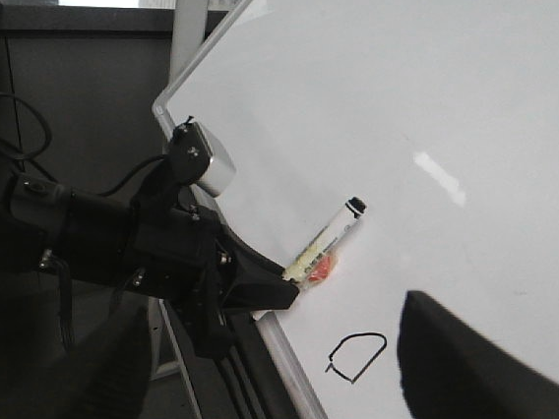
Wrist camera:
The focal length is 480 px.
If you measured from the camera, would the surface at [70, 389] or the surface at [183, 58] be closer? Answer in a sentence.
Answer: Pretty sure it's the surface at [70, 389].
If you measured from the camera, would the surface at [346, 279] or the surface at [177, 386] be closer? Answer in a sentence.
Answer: Pretty sure it's the surface at [346, 279].
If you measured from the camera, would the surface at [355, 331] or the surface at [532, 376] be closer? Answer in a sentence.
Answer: Pretty sure it's the surface at [532, 376].
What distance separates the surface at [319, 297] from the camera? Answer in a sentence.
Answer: That's 38.8 centimetres.
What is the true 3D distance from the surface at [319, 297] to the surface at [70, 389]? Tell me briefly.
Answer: About 32.2 centimetres, straight-line.
